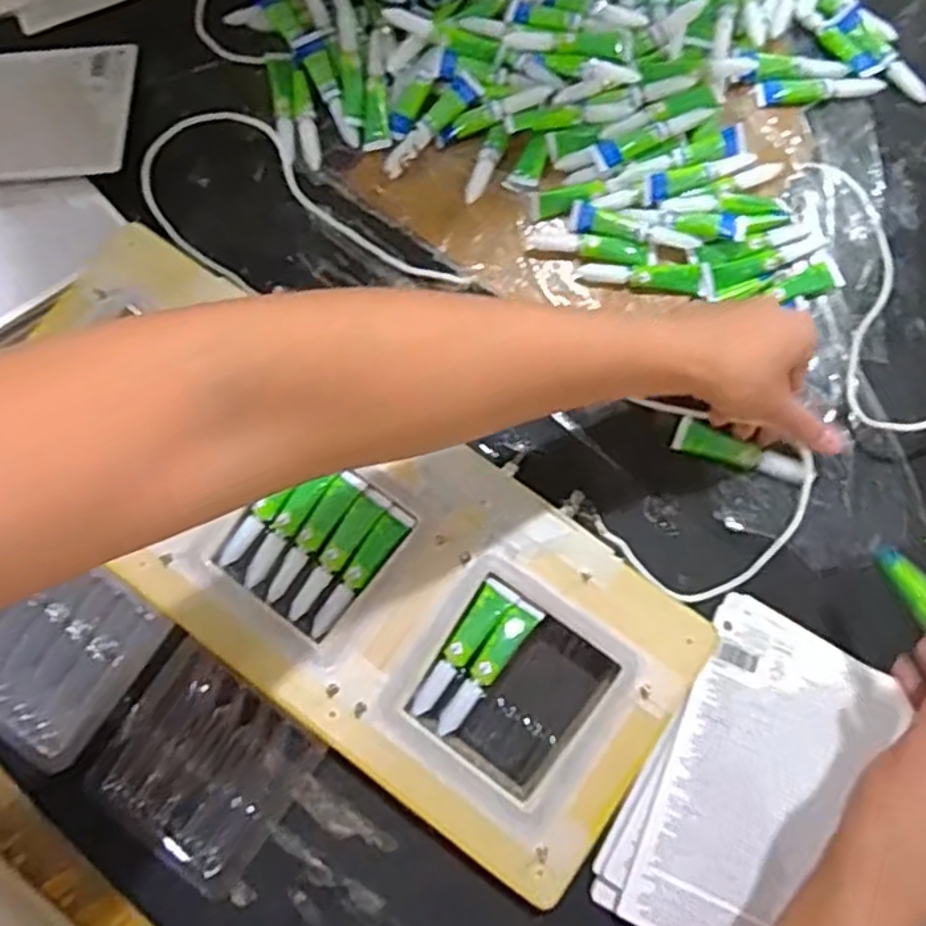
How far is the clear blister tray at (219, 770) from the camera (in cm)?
45.0
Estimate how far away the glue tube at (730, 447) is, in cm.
48.4
